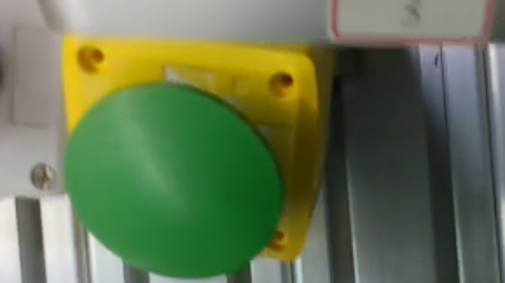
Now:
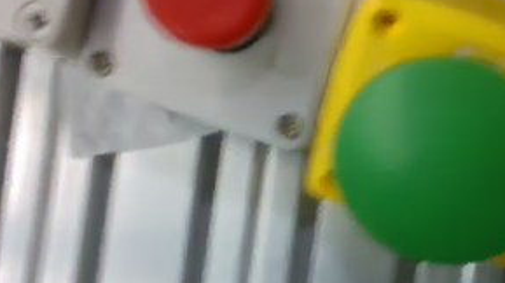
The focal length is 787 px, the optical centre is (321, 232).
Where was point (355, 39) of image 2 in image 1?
[69, 81]
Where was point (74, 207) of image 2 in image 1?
out of view
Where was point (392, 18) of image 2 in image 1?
[100, 52]
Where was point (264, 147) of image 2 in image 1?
hidden
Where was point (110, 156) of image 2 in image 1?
out of view
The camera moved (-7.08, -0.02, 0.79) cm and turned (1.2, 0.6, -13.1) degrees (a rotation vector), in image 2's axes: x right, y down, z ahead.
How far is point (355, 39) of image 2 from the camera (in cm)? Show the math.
Match in image 1: (69, 81)
Lens distortion: small
With the camera's turn undone = (69, 81) rotated by (-1.2, -0.6, 13.1) degrees = (100, 43)
Disparity in x = 100 - 355 = -255 px
Pixels from centre = 100 - 321 = -221 px
Depth = (focal length * move right - pixels from centre * move ahead) / disparity = (787 * (-7.08) - (-221) * 0.79) / (-255) = (-5571.96 - (-174.59)) / (-255) = -5397.37 / (-255) = 21.2 cm
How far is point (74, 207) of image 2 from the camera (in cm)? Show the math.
Match in image 1: out of view, so can't triangulate
Depth ≈ 30.0 cm
